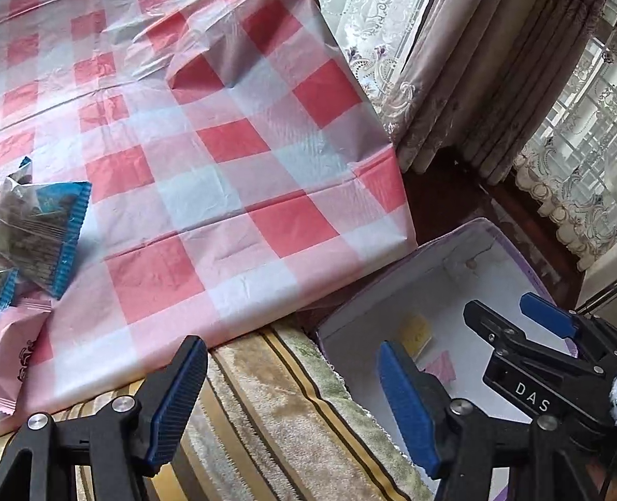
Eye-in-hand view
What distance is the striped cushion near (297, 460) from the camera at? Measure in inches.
about 4.6 in
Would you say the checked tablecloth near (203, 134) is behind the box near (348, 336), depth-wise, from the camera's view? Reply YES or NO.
NO
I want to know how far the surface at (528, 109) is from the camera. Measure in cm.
about 110.5 cm
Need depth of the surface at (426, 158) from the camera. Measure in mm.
about 1202 mm
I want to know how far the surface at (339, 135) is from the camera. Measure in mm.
about 301 mm
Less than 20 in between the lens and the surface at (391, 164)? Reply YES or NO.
YES
